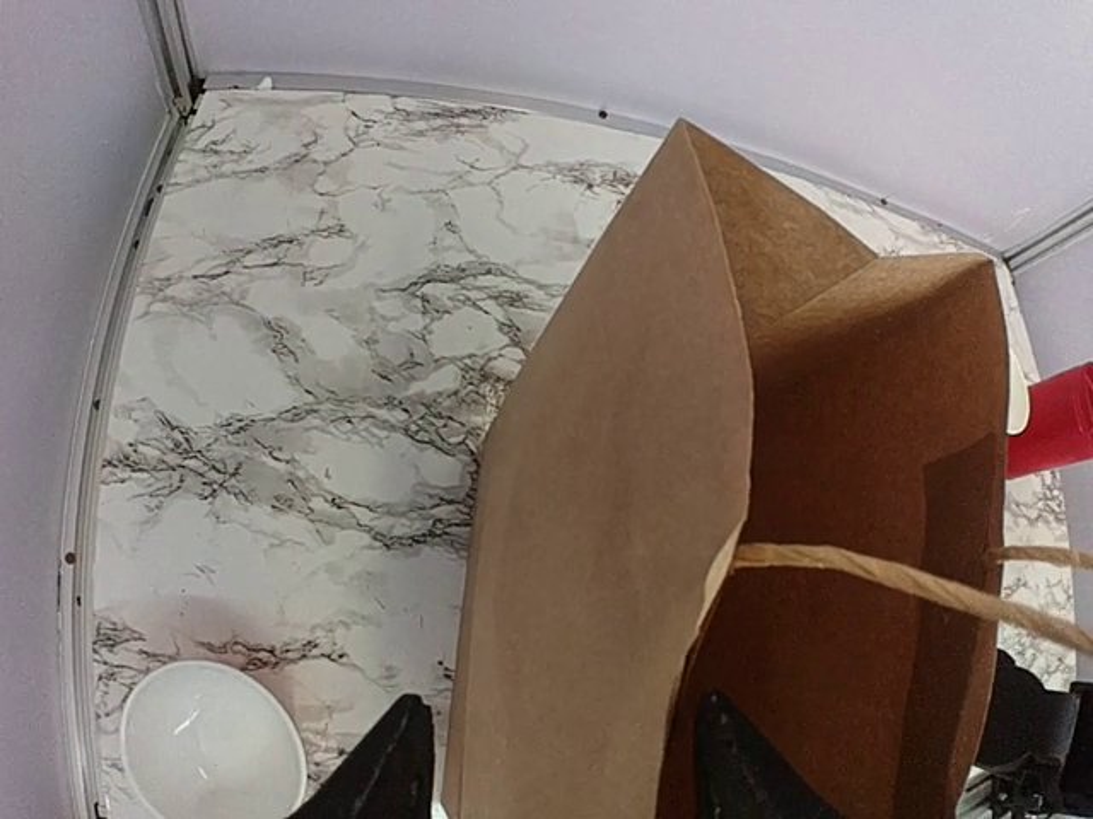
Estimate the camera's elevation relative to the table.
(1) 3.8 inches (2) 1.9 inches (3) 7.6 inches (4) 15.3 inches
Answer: (4) 15.3 inches
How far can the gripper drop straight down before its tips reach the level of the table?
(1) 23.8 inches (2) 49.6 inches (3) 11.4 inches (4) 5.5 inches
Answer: (3) 11.4 inches
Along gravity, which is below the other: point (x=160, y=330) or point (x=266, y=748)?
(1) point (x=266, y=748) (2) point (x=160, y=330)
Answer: (2) point (x=160, y=330)
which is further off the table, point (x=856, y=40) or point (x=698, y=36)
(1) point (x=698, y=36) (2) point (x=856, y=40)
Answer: (2) point (x=856, y=40)
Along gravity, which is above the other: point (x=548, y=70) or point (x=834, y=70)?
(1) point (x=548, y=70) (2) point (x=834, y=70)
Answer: (2) point (x=834, y=70)
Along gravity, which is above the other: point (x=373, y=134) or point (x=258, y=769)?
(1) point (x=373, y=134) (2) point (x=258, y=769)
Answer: (2) point (x=258, y=769)
